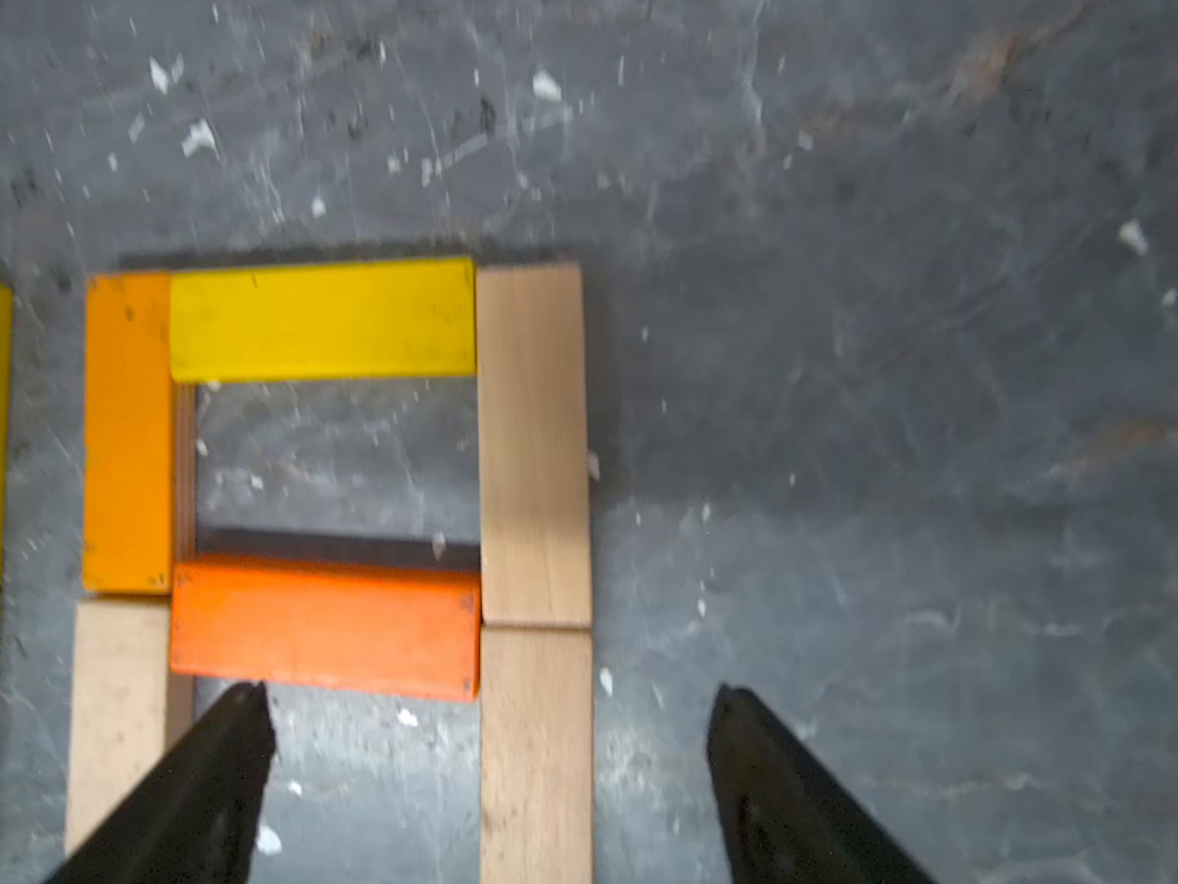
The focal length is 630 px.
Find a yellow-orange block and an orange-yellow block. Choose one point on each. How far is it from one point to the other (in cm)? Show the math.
Yellow-orange block: at (365, 318), depth ≈ 17.7 cm
Orange-yellow block: at (347, 626), depth ≈ 17.5 cm
Offset in the image plane ≈ 8.0 cm
Depth offset = 17.7 - 17.5 = 0.2 cm
Distance = sqrt(offset in the image plane^2 + depth offset^2) = sqrt(8.0^2 + 0.2^2) = 8.0 cm
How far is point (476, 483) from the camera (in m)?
0.18
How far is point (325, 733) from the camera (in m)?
0.19
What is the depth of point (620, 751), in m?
0.18
